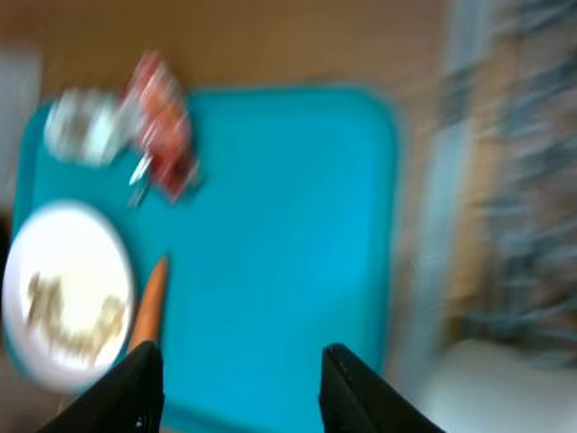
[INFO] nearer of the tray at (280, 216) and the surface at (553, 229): The surface at (553, 229).
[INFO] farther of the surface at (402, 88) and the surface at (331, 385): The surface at (402, 88).
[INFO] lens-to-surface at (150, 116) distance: 368 mm.
